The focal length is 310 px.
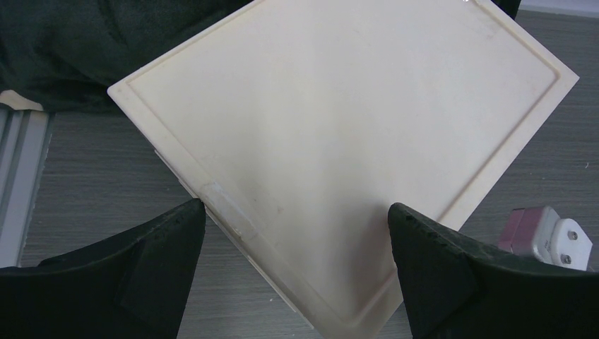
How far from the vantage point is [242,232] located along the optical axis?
142 mm

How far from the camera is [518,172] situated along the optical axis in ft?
1.485

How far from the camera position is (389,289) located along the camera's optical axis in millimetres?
143

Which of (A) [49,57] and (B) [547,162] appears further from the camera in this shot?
(B) [547,162]

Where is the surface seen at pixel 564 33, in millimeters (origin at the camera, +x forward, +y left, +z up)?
(563, -495, 257)

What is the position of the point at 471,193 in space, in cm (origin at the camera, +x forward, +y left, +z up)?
(16.2, -9.2, -1.1)

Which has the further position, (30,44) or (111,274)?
(30,44)

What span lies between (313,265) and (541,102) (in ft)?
0.570

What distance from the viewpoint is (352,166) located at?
0.528 ft

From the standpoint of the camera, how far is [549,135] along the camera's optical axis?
48.3 cm

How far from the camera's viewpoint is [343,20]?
19.2cm

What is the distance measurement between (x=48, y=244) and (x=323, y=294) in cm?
34.7

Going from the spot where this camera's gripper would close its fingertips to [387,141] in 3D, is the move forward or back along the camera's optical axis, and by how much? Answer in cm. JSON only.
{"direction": "forward", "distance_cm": 1.9}

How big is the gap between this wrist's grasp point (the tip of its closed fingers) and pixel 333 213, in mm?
20

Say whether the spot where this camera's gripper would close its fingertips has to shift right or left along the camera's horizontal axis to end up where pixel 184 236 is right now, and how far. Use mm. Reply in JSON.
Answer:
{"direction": "left", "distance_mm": 43}

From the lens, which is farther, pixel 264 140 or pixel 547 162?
pixel 547 162

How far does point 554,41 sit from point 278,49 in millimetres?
629

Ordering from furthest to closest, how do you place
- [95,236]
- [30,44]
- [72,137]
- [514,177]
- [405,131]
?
[514,177] > [72,137] > [95,236] > [30,44] > [405,131]

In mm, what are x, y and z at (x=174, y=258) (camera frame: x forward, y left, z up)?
(112, 46, -32)

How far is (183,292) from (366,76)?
0.148m

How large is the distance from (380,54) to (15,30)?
326mm

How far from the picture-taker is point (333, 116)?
169mm

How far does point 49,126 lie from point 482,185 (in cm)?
47.2

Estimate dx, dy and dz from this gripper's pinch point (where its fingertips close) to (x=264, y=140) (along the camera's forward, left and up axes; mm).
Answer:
(10, 16, 34)

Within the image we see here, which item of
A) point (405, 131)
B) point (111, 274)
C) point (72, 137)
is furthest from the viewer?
point (72, 137)

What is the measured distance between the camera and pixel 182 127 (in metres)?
0.155

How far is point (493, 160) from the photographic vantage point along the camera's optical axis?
0.558 feet
